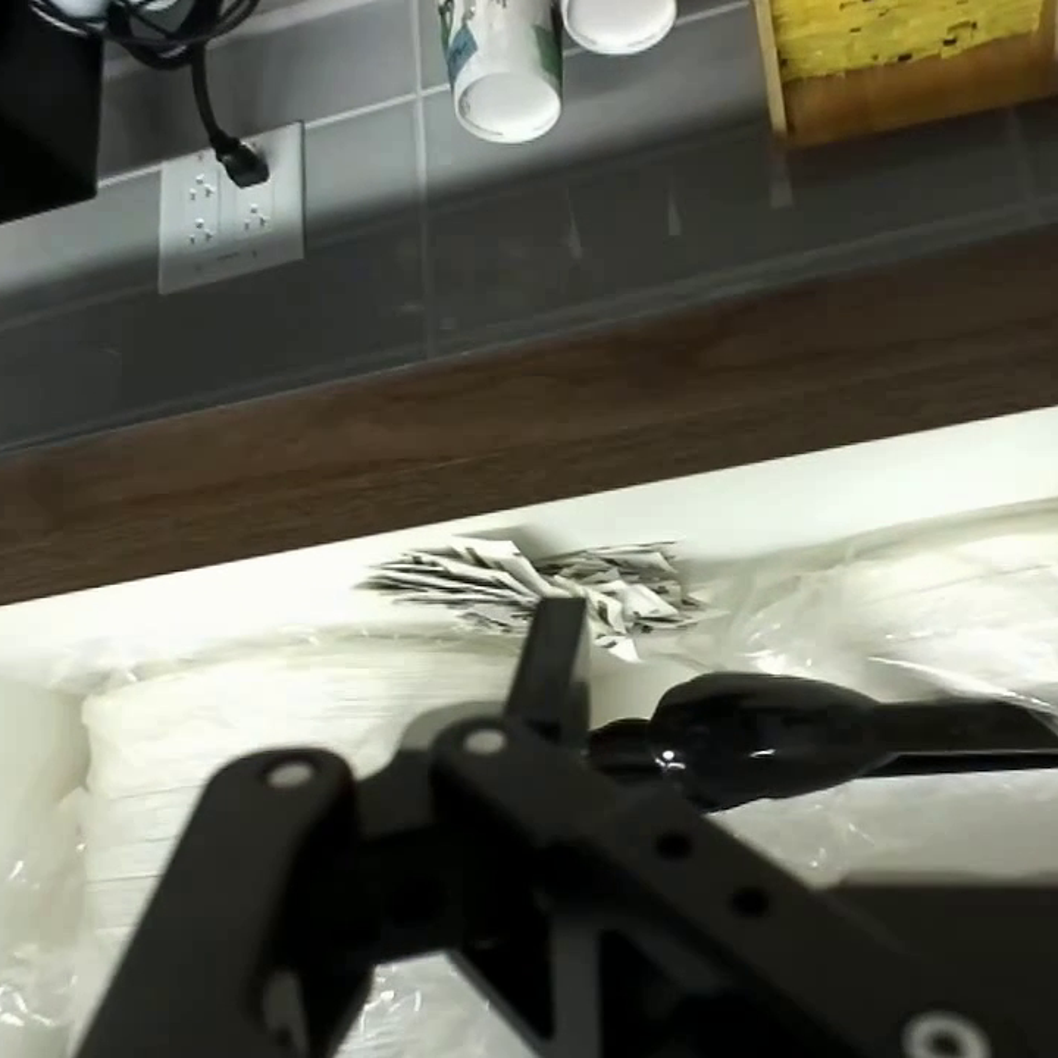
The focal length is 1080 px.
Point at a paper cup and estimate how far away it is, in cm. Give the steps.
Location: (490, 85)
Edge pixels: (448, 71), (560, 71)
Apparent size = 560 - 448 = 112 px
Actual size ≈ 6.1 cm
Distance = focal length × actual size / apparent size = 1080 × 6.1 / 112 = 58.8 cm
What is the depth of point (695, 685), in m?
0.33
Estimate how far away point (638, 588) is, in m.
0.37
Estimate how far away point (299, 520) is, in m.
0.35
